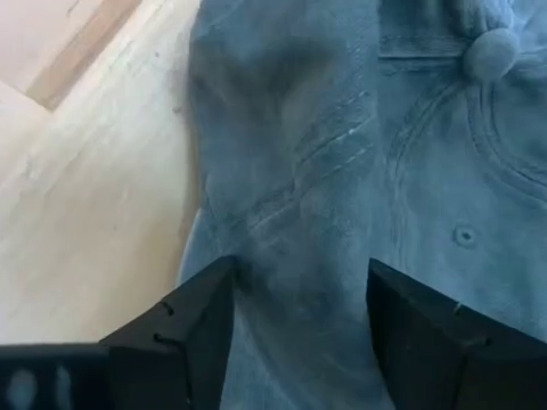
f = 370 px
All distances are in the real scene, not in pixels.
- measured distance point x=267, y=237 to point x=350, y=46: 5.3 cm
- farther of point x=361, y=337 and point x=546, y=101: Point x=546, y=101
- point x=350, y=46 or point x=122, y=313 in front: Point x=350, y=46
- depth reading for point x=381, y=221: 12.4 cm
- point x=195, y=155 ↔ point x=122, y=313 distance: 6.5 cm
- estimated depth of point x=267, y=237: 10.0 cm
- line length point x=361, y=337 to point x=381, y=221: 4.5 cm
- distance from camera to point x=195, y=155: 14.4 cm
